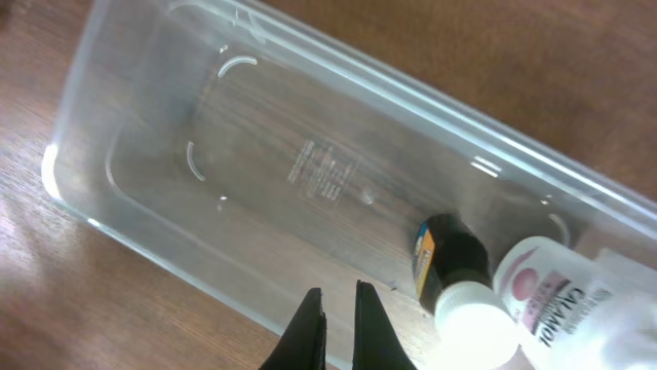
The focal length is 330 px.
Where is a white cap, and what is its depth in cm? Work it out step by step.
Position in the image: (475, 325)
Endpoints: (438, 333), (510, 317)
Span in the image = sqrt((510 - 438)^2 + (333 - 317)^2) = 74 px
Actual span ≈ 3.2 cm
Distance from the camera = focal length * actual span / span in the image = 330 * 3.2 / 74 = 14.3 cm
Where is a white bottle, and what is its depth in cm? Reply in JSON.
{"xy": [582, 313], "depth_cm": 15.2}
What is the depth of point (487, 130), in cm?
22.9
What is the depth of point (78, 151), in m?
0.176
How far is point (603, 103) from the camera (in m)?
0.218
